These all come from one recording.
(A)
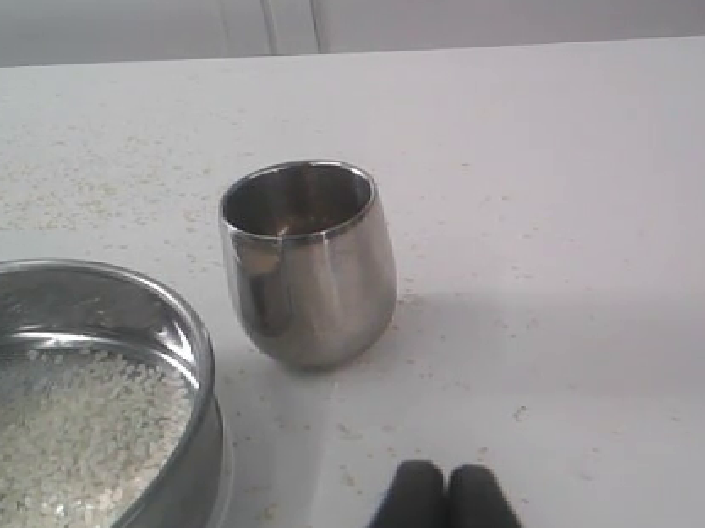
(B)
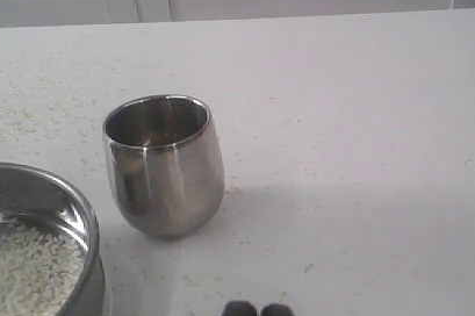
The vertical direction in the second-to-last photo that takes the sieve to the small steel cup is up.
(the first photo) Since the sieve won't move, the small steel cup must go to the left in the image to meet it.
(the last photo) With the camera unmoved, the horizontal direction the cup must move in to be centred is right.
